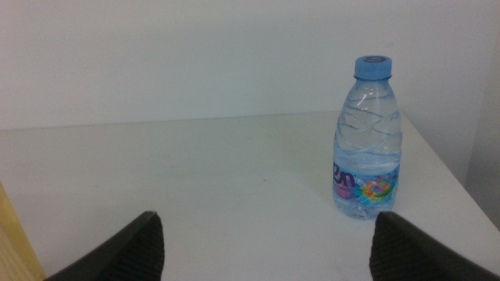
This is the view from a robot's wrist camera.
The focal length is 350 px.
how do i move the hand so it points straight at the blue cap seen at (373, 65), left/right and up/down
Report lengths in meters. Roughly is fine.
Adjust 0.10m to the right and 0.02m up.
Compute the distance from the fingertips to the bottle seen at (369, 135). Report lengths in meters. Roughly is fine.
It's 0.24m.
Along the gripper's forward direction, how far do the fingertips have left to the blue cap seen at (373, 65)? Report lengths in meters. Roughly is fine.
Estimated 0.22m.
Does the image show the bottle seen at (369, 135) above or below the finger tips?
In the image, the bottle seen at (369, 135) is above the finger tips.
